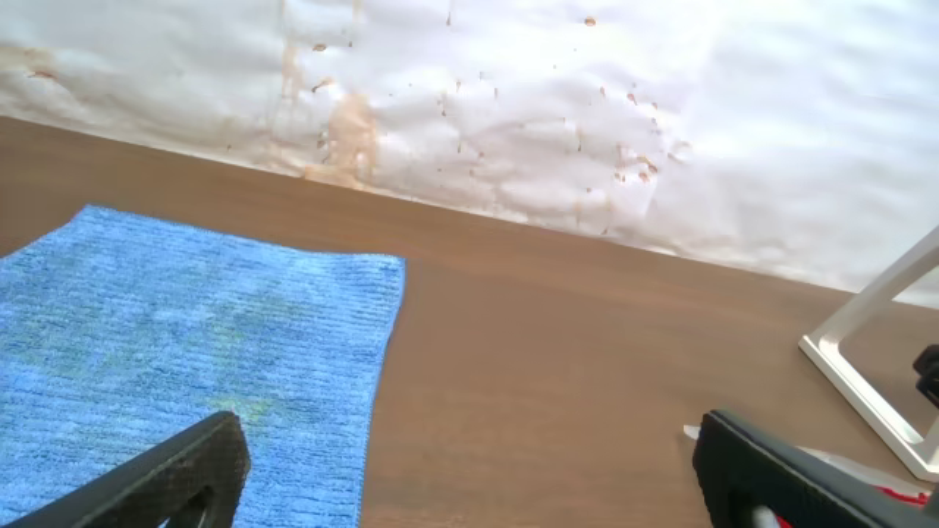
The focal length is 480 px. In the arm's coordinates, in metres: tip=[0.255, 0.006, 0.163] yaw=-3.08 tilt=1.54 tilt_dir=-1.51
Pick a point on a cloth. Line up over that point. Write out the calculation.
Cloth: pixel (173, 321)
Spot straight below the gripper: below the picture
Error right in the picture ≈ -0.184 m
Error up in the picture ≈ 0.196 m
Picture right, in the arm's axes = (cos(yaw), sin(yaw)) = (cos(-3.08), sin(-3.08)) = (-0.998, -0.062)
Picture up, in the arm's axes = (-sin(yaw), cos(yaw)) = (0.062, -0.998)
Move = error right * picture right + error up * picture up = -0.184 * (-0.998, -0.062) + 0.196 * (0.062, -0.998) = (0.196, -0.184) m
Target = tip + move = (0.255, 0.006) + (0.196, -0.184) = (0.451, -0.178) m
Length of the move = sqrt(0.196^2 + (-0.184)^2) = 0.269 m
Lined up to begin with (within 0.02 m)? 0.269 >= 0.02, so no
